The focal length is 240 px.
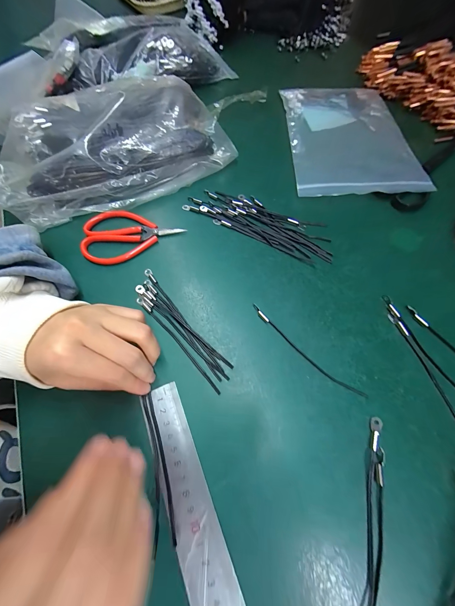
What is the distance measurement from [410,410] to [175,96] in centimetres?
42.4

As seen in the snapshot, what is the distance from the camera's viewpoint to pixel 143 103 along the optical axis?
0.983 ft

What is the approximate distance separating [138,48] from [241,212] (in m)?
0.311

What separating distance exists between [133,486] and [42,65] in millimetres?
461

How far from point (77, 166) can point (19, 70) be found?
0.158 m

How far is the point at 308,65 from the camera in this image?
0.448 m

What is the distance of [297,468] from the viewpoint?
0.185 metres

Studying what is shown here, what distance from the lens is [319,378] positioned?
210mm

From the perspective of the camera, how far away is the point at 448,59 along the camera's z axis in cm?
32.0

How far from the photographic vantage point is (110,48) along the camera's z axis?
0.345 metres

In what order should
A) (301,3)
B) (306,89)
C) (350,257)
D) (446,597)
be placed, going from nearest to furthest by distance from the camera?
(446,597)
(350,257)
(306,89)
(301,3)

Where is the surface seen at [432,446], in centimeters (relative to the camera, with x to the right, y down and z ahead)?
(15.6, 11.0, 18.4)

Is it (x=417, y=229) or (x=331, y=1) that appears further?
(x=331, y=1)

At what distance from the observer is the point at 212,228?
0.288 meters

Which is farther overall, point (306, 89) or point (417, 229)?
point (306, 89)

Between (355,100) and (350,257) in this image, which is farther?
(355,100)

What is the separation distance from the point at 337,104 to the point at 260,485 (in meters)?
0.481

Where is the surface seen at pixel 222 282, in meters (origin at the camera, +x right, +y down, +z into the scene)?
(-0.006, -0.022, 0.259)

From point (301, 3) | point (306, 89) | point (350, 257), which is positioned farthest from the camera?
point (301, 3)

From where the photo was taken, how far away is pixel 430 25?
0.484 metres

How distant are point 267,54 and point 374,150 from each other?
0.374 meters

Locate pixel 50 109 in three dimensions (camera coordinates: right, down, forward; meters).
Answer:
(-0.218, -0.238, 0.298)

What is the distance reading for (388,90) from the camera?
0.372 metres
